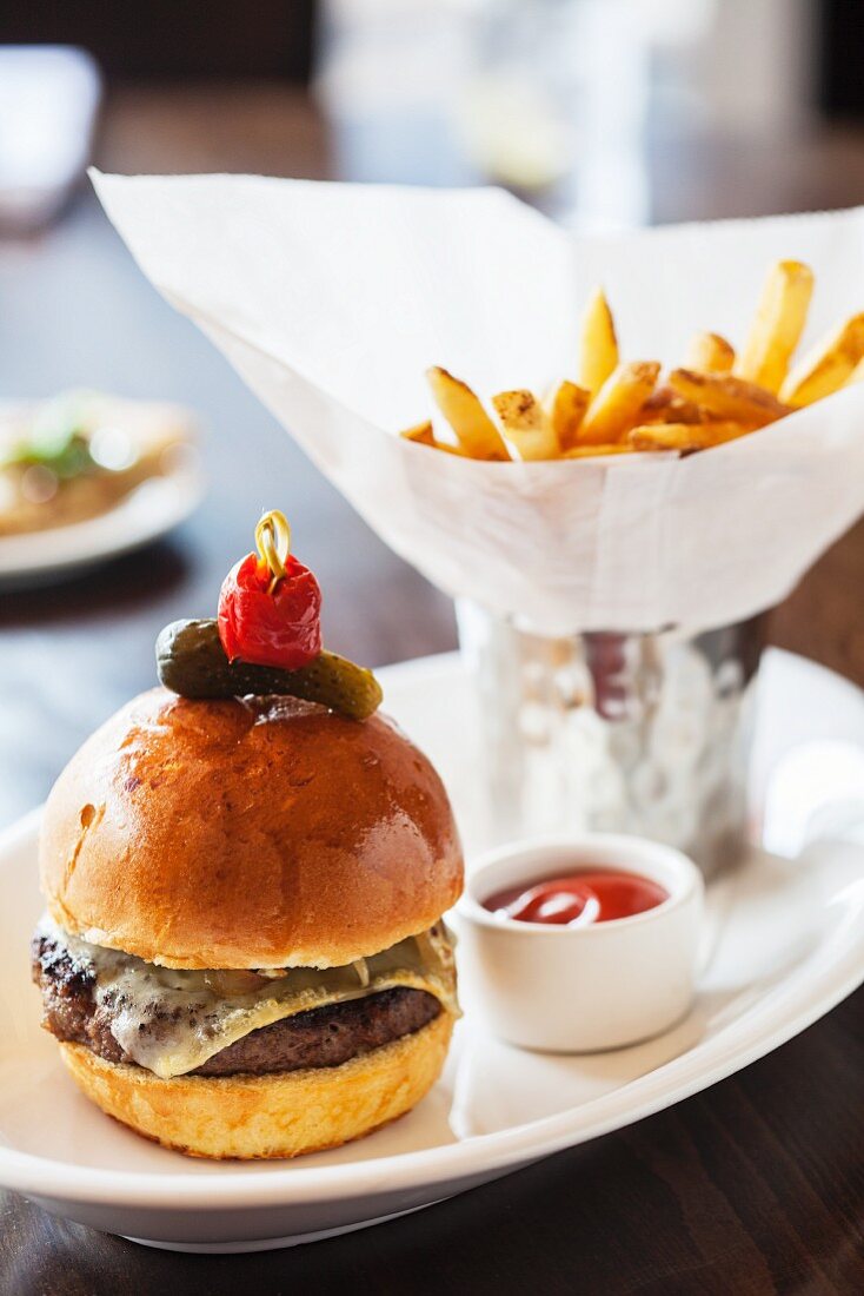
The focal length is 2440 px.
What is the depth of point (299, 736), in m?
0.61
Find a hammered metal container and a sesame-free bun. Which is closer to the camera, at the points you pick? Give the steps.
Hammered metal container: at (616, 733), depth ~ 77.4 cm
Sesame-free bun: at (246, 837), depth ~ 59.3 cm
Comparison: 59.3 < 77.4
Answer: sesame-free bun
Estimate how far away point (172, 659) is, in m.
0.62
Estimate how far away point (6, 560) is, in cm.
104.8
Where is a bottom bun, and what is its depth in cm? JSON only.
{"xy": [266, 1099], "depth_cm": 59.6}
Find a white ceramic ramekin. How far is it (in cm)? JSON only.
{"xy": [579, 958], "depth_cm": 66.4}
